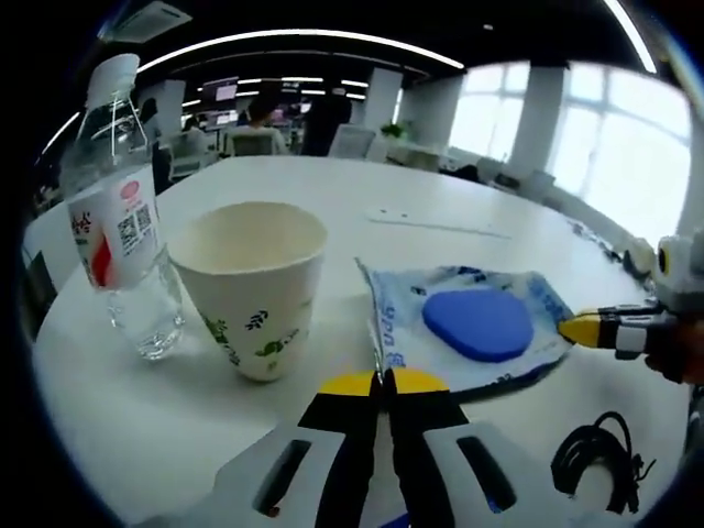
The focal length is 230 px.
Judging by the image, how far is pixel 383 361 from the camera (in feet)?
0.412

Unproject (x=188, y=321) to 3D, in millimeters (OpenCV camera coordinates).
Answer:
(-137, 37, 128)

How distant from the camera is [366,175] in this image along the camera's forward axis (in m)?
0.603

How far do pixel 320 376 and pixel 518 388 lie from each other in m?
0.138

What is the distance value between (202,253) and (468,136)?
4.339 m

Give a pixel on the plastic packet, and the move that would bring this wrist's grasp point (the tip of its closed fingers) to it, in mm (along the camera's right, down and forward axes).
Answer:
(404, 319), offset (23, -16, 39)

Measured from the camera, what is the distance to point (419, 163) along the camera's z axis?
10.234 ft

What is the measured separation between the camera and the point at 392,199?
0.439 metres

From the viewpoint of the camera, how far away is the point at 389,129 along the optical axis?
119.82 inches

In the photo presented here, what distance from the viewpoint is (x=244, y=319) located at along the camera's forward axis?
77 millimetres

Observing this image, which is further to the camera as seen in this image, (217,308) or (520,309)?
(520,309)

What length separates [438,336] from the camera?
15.7 centimetres

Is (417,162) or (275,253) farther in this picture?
(417,162)

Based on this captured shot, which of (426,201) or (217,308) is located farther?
(426,201)

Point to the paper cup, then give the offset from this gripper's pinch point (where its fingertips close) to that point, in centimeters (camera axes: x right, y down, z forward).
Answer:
(251, 288), offset (-3.9, -4.5, -5.4)

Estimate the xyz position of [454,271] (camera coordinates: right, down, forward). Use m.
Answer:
(0.078, 0.000, 0.221)

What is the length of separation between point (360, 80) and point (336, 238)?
19.427ft

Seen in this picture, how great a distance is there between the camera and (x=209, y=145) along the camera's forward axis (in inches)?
71.78

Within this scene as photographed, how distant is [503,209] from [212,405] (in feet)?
2.491
